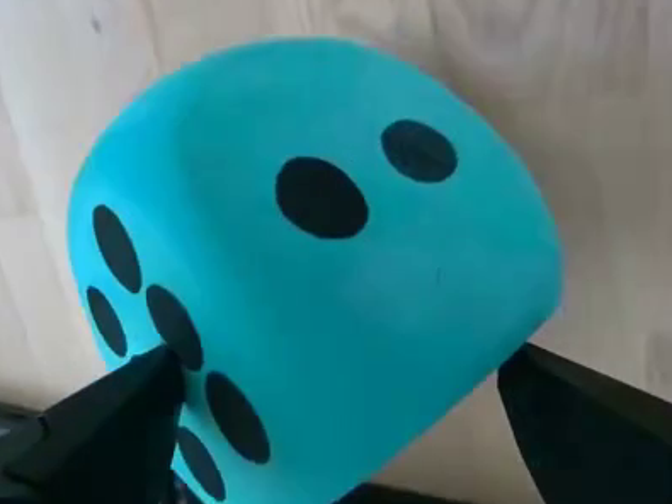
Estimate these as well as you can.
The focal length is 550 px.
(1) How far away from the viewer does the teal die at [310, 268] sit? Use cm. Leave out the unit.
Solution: 8
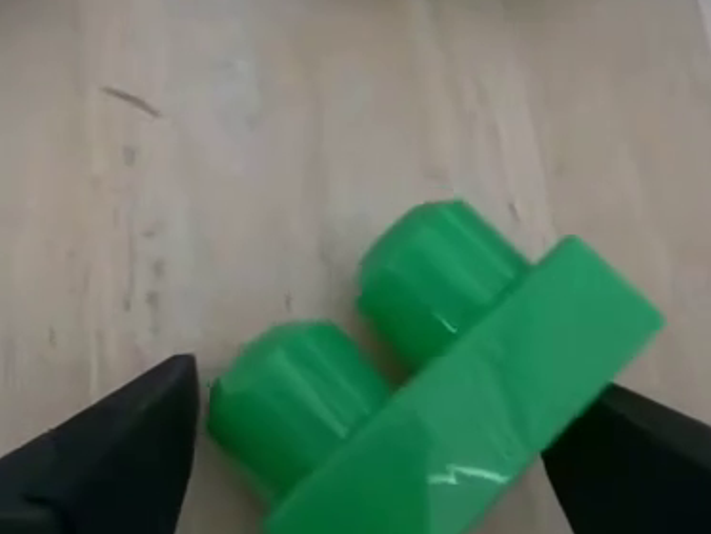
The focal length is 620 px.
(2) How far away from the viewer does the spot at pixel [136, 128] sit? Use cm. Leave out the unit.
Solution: 11
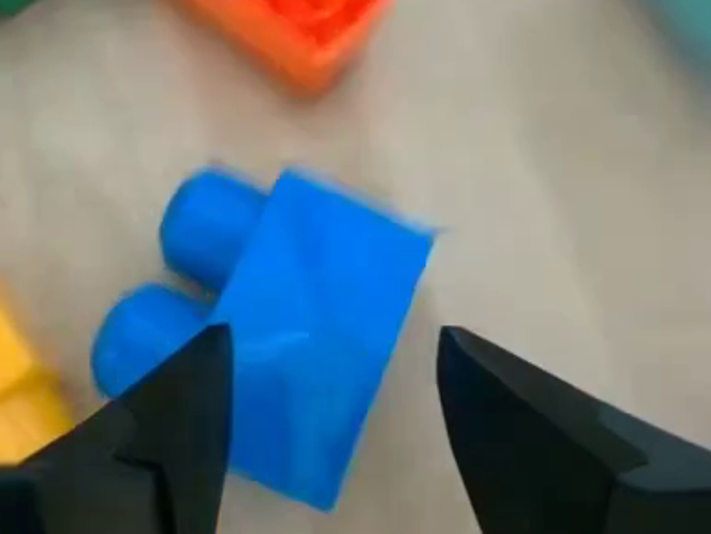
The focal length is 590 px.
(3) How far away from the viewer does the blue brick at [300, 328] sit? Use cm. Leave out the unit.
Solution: 12
